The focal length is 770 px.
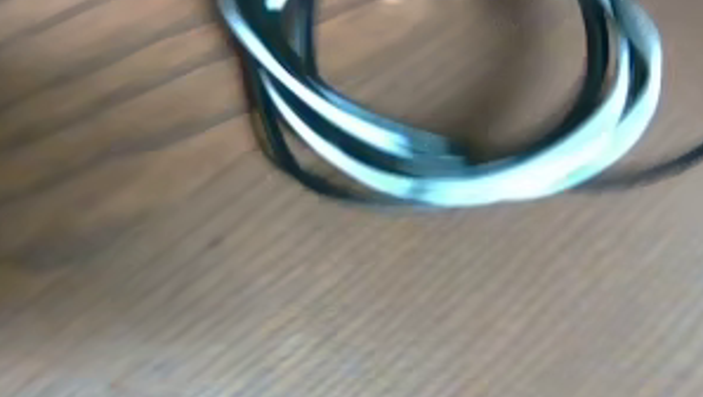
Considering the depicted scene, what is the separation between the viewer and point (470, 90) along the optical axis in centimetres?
26.6

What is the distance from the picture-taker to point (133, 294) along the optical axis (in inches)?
8.09

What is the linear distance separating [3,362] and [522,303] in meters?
0.160

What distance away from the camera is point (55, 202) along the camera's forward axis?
0.662 ft

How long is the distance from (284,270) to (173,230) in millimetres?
35

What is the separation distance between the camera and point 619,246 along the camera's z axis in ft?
0.913

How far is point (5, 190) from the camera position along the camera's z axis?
19.7 centimetres

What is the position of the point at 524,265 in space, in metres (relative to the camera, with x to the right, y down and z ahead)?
(0.056, 0.022, 0.260)

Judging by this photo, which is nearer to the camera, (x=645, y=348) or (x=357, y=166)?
(x=357, y=166)

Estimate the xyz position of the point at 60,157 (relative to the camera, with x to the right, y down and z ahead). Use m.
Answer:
(-0.081, -0.011, 0.205)

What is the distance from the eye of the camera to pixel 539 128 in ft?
0.902

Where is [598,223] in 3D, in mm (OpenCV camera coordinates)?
(84, 9, 277)

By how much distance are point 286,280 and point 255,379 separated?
0.098 feet

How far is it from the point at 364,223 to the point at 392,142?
0.087ft

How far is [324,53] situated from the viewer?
246 millimetres

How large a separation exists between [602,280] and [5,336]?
193 mm

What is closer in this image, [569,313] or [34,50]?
[34,50]

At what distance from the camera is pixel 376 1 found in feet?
0.846

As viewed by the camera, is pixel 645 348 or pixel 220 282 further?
pixel 645 348

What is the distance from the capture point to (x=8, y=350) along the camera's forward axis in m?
0.189

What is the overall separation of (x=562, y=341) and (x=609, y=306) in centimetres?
2.4

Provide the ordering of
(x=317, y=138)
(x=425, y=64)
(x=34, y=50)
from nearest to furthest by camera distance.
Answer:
(x=34, y=50) < (x=317, y=138) < (x=425, y=64)

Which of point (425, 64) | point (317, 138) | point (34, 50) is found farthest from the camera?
point (425, 64)
